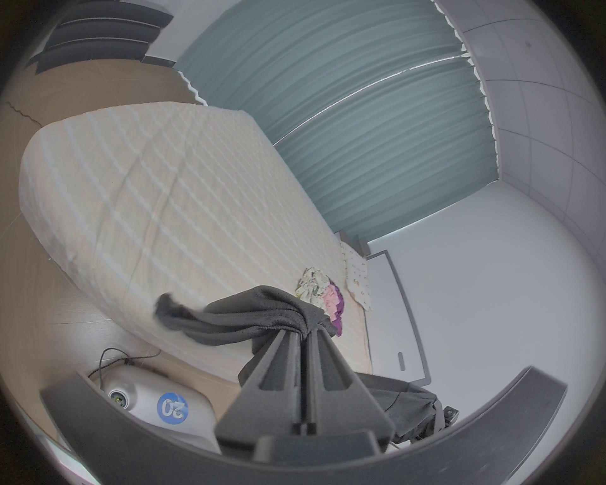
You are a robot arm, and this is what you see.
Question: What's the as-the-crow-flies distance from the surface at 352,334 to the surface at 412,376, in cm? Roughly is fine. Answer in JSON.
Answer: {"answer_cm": 58}

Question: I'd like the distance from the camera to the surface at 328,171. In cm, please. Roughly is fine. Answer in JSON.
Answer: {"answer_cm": 168}

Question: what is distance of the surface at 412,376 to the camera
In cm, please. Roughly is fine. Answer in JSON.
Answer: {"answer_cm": 82}

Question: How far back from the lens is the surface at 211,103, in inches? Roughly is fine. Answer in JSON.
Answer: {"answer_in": 51}

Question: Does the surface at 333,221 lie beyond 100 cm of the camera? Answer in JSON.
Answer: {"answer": true}

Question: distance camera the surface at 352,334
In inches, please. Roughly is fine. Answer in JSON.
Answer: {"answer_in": 42}

